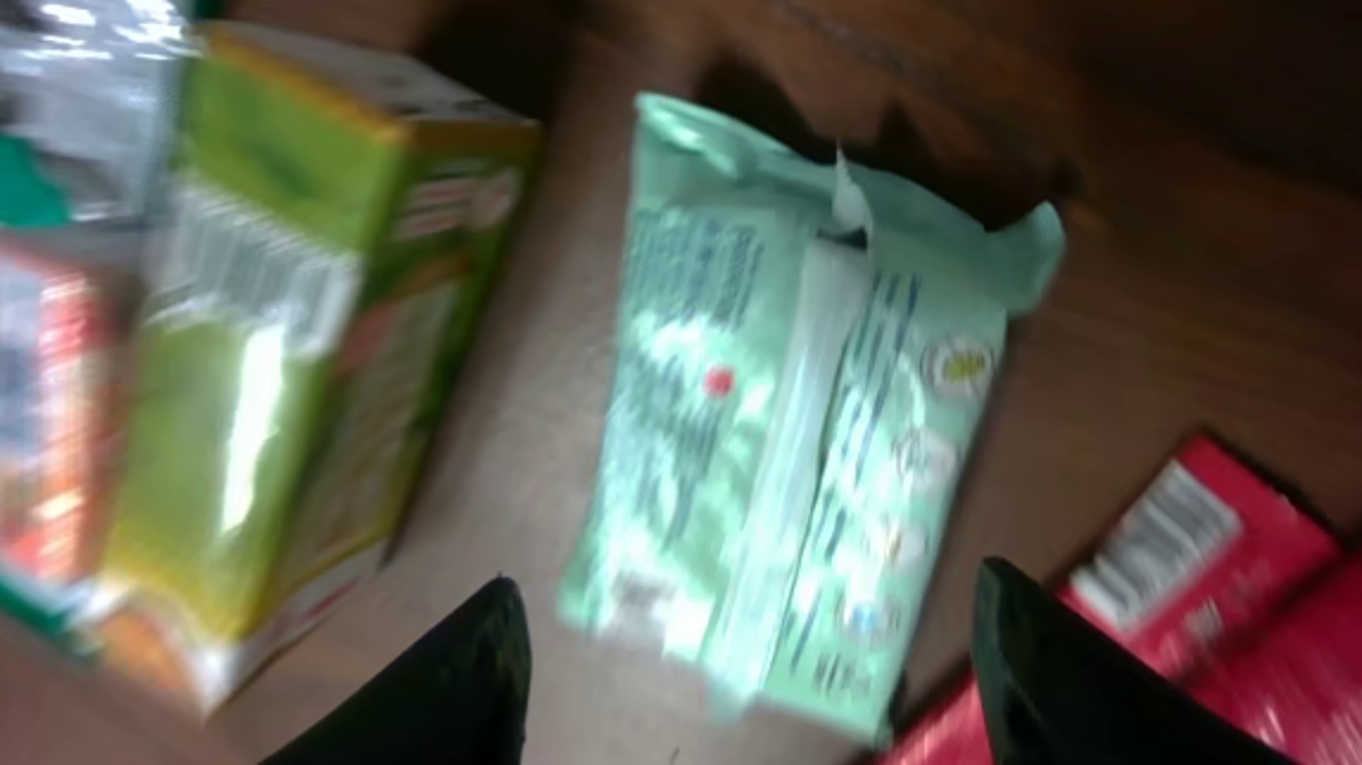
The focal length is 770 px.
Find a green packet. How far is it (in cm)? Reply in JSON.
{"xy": [823, 295], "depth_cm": 13.6}
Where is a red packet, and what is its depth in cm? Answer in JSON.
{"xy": [1215, 545], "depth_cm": 14.9}
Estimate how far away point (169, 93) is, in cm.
17.8
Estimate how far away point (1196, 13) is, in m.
0.135
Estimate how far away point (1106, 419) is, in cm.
15.6
